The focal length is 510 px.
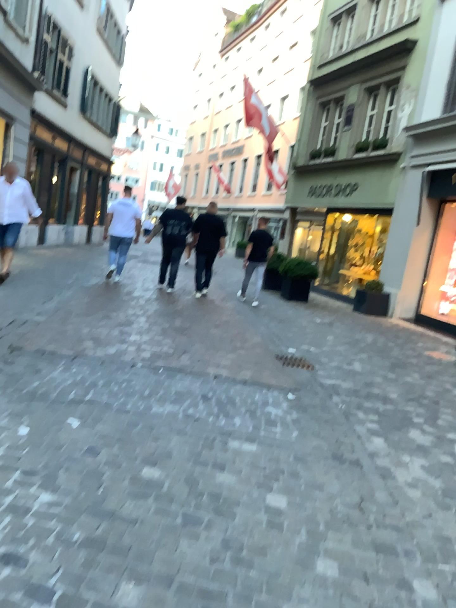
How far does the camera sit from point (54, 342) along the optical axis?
4.82m

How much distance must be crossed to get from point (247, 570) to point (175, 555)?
0.92ft

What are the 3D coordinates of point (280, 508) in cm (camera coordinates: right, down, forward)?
(26, 103, 247)

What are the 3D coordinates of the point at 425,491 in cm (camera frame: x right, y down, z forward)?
(116, 114, 297)

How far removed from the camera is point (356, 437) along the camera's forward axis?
3711 millimetres

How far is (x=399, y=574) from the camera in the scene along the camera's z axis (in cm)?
212

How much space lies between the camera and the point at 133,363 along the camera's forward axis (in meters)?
4.55

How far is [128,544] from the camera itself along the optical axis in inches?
77.8

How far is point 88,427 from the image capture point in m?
2.99

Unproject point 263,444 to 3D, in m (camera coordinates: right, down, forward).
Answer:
(0.23, 0.93, 3.22)

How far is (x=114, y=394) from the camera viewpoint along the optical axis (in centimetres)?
365

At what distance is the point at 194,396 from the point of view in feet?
12.8

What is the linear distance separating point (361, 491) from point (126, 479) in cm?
131

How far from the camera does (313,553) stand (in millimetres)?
2154

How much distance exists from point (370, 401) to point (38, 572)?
11.7 feet

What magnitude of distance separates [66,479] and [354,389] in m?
3.30

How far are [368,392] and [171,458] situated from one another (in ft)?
9.16
